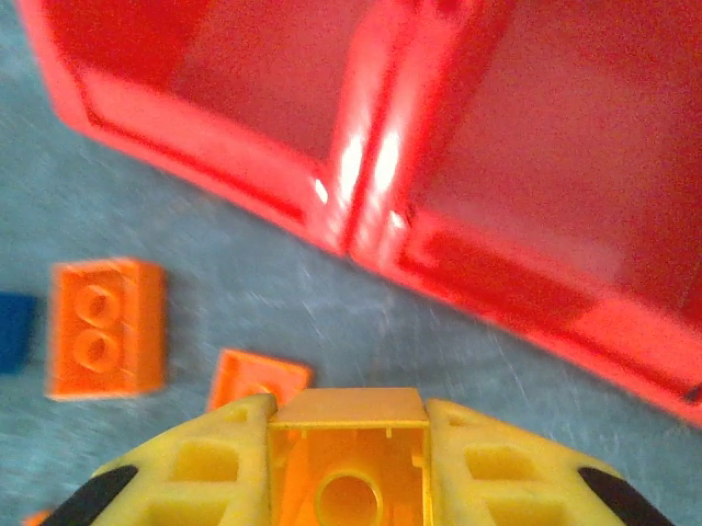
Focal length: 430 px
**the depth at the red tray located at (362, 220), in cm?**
The red tray located at (362, 220) sits about 12.4 cm away.

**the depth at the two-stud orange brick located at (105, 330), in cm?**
The two-stud orange brick located at (105, 330) sits about 15.4 cm away.

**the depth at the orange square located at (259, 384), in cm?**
The orange square located at (259, 384) sits about 15.4 cm away.

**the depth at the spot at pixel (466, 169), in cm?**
The spot at pixel (466, 169) sits about 16.5 cm away.

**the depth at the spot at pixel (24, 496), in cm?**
The spot at pixel (24, 496) sits about 16.8 cm away.

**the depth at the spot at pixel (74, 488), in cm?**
The spot at pixel (74, 488) sits about 16.7 cm away.

